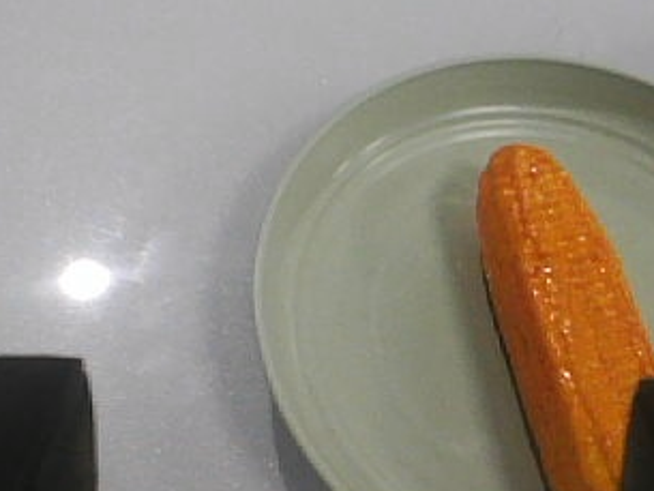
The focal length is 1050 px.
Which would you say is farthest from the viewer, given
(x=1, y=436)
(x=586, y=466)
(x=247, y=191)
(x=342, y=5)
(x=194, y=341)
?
(x=342, y=5)

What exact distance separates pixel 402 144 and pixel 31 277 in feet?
0.442

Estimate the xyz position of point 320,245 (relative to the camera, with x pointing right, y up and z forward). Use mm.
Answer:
(-2, 0, 350)

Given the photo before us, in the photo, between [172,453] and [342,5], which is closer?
[172,453]

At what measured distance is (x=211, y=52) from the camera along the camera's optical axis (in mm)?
412

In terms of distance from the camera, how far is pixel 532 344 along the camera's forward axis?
1.005 feet

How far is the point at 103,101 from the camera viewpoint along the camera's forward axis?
396 millimetres

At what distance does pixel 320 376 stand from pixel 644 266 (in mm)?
123

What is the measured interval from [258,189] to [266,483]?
10.8cm

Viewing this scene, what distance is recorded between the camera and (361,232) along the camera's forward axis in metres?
0.357

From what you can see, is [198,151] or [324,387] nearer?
[324,387]

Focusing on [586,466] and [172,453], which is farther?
[172,453]

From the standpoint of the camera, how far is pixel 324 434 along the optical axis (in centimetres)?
31.3

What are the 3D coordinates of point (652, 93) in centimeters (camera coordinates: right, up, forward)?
(11.8, 5.5, 37.6)

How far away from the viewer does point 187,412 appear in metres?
0.331

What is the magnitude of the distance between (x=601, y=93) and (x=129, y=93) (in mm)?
177

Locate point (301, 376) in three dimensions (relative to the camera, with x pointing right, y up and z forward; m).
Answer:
(-0.008, -0.040, 0.322)

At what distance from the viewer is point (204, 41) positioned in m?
0.414

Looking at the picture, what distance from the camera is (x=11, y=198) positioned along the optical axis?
371 mm

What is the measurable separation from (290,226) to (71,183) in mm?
86

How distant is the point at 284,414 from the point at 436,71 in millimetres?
141

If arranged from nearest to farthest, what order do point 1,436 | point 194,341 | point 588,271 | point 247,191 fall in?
point 1,436 → point 588,271 → point 194,341 → point 247,191

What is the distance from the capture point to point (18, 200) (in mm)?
371
